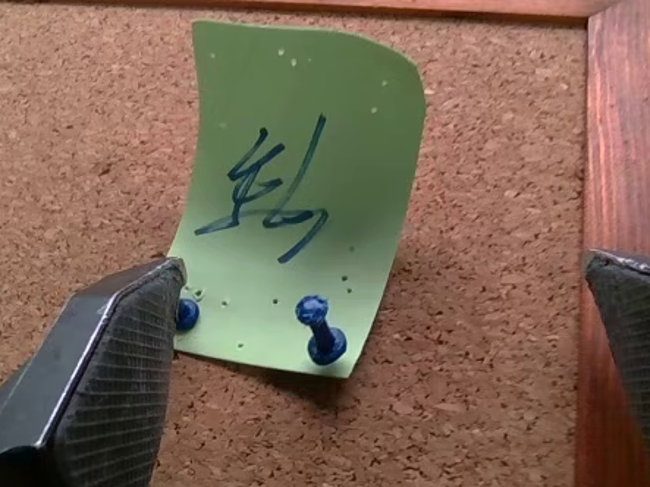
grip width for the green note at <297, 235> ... 5 cm.
